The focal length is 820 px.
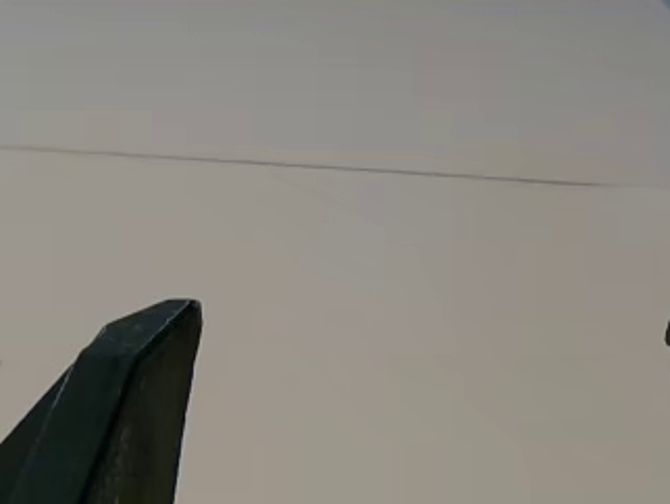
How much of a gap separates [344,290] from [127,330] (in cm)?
24.6

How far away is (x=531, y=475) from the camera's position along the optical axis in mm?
265

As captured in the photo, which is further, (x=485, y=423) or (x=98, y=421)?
(x=485, y=423)

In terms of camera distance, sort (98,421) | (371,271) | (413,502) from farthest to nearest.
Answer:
(371,271), (413,502), (98,421)

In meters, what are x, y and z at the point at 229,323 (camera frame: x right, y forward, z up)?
(-0.041, 0.328, -0.029)

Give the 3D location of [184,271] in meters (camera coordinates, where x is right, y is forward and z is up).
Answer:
(-0.063, 0.349, -0.009)

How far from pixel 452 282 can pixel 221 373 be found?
111 millimetres

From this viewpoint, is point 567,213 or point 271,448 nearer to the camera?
point 271,448

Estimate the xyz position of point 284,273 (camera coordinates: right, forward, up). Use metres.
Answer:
(-0.021, 0.353, -0.010)

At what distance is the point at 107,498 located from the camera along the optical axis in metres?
0.084

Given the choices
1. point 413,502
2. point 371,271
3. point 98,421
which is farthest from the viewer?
point 371,271

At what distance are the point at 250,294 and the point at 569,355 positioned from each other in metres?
0.131

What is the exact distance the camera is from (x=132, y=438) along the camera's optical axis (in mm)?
94

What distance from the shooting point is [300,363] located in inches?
12.34

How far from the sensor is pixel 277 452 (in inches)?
10.87

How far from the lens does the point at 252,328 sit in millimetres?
326

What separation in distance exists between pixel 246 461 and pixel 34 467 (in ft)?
0.650

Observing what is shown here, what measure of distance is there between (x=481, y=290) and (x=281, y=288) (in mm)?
86

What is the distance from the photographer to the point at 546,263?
1.214 feet

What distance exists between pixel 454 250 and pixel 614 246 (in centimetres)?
7.7

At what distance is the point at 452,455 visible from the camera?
274 millimetres

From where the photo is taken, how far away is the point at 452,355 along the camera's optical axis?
0.319 meters

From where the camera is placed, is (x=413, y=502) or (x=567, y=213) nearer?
(x=413, y=502)
